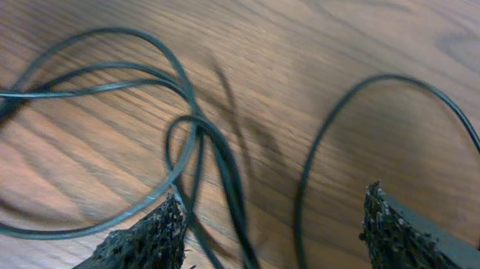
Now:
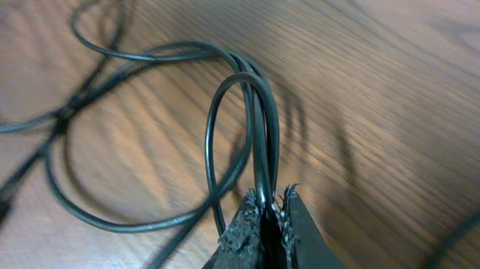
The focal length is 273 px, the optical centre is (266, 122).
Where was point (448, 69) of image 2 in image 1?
[314, 35]
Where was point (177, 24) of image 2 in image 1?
[36, 23]
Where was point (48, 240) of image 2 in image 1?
out of view
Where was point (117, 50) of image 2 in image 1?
out of view
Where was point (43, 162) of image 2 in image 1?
out of view
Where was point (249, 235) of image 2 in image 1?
on the gripper
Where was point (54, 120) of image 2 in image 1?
out of view
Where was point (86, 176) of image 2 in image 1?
out of view
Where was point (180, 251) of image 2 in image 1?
hidden
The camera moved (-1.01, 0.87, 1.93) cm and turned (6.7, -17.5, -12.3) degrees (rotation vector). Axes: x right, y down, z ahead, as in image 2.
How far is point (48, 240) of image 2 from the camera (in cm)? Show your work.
Same point in image 1: out of view, so can't triangulate
Depth by eye ≈ 15.7 cm
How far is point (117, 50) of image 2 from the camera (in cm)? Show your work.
Same point in image 1: out of view, so can't triangulate
Depth by eye ≈ 23.1 cm
